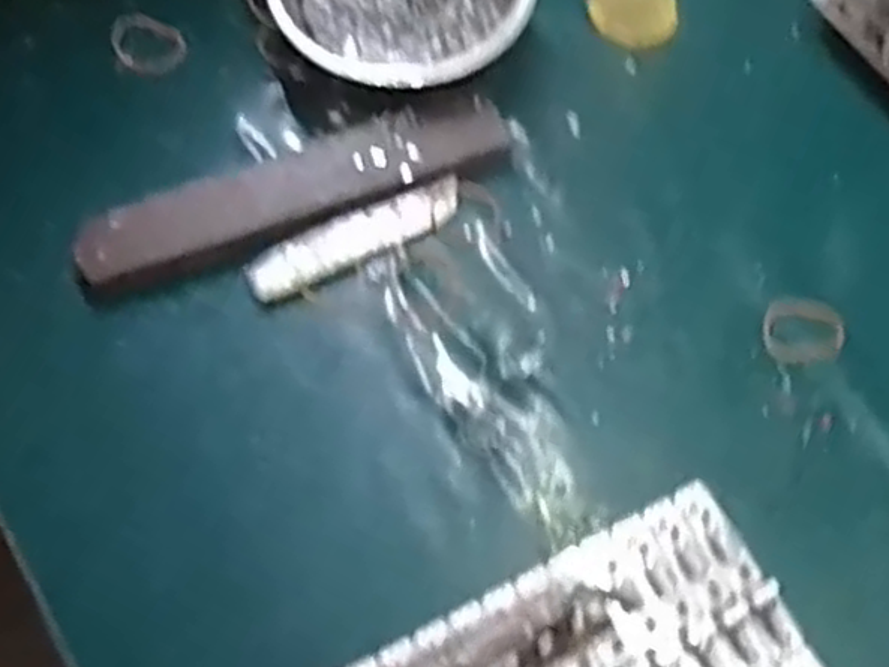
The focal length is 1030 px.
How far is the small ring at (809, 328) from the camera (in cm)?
44.8
